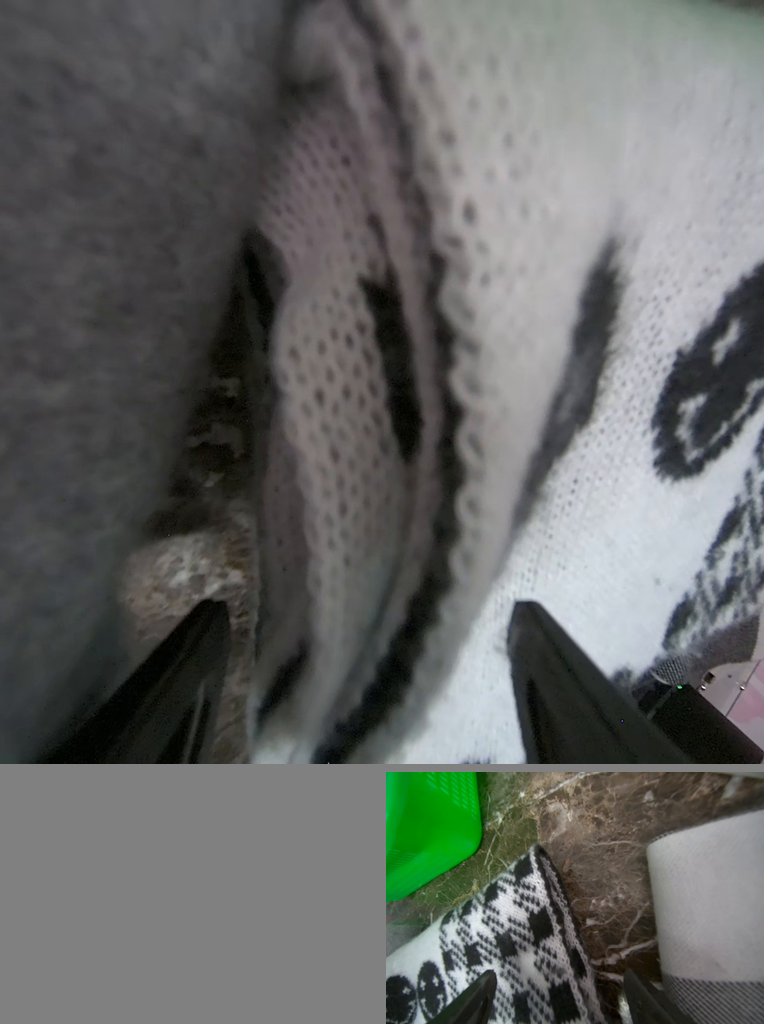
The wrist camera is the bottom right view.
Q: lateral delta fingertips to the pale woven cloth at 709,901
[A] left: 0.079m
[B] right: 0.079m
A: B
Q: Estimate the distance from the camera to the pale woven cloth at 709,901.
[A] 0.075m
[B] 0.042m
[C] 0.237m
[D] 0.133m
A: A
